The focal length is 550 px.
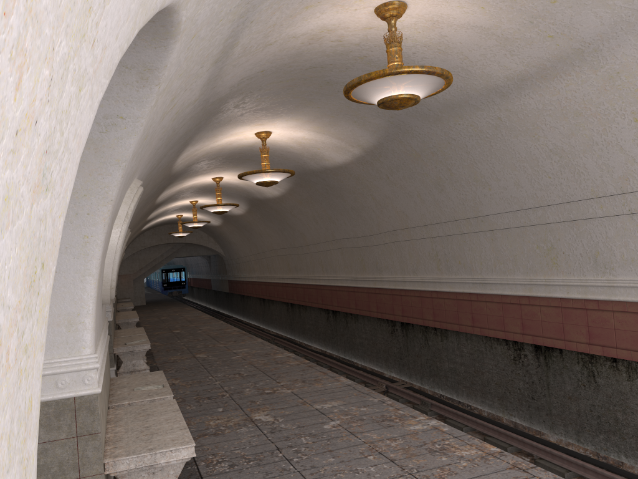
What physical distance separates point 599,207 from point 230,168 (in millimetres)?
8643

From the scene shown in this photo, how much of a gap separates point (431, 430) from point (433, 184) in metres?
4.68

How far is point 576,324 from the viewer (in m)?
7.03

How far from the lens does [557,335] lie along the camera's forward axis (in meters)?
7.35

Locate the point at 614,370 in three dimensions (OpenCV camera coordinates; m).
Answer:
(3.55, 1.58, 6.64)

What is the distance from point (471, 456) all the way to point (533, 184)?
3.90 meters

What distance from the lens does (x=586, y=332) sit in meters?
6.88

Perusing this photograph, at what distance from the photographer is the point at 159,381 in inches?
245

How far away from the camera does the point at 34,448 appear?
106 centimetres

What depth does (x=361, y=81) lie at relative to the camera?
479 centimetres

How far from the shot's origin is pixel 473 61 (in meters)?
6.05

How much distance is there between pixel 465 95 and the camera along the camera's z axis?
675cm

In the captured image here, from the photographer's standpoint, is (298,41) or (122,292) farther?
(122,292)

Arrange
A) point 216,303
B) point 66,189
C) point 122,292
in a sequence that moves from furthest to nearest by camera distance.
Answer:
point 216,303 > point 122,292 > point 66,189

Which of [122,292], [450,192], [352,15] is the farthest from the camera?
[122,292]

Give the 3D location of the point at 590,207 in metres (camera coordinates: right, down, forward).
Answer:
(3.19, -0.38, 6.51)

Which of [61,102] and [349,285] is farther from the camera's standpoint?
[349,285]

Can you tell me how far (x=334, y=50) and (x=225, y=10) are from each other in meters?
2.96

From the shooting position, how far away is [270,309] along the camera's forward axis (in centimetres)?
2190

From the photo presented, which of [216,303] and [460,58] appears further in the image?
[216,303]

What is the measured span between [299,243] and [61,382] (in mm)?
13272

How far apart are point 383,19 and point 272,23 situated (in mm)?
1197

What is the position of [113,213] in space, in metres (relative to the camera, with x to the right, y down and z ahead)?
(-1.47, -0.19, 3.96)
